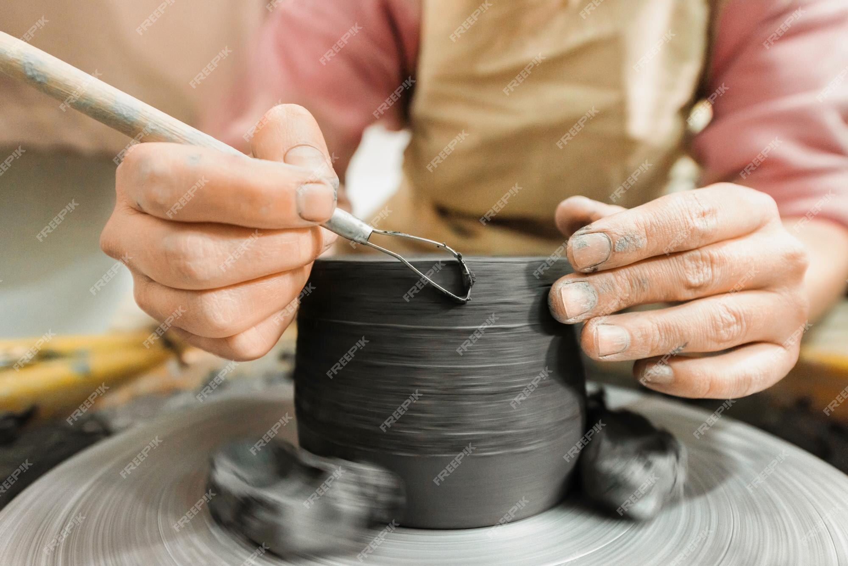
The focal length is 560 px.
[request] Is it more than 3 inches from the camera to the spot at (220, 252)?
[reply] Yes.
[request] Quick one: depth of the wet clay at (442, 385)?
[reply] The wet clay at (442, 385) sits about 7.6 inches away.
[request] What's the camera's distance to the spot at (71, 91)?
[reply] It's 7.0 inches away.
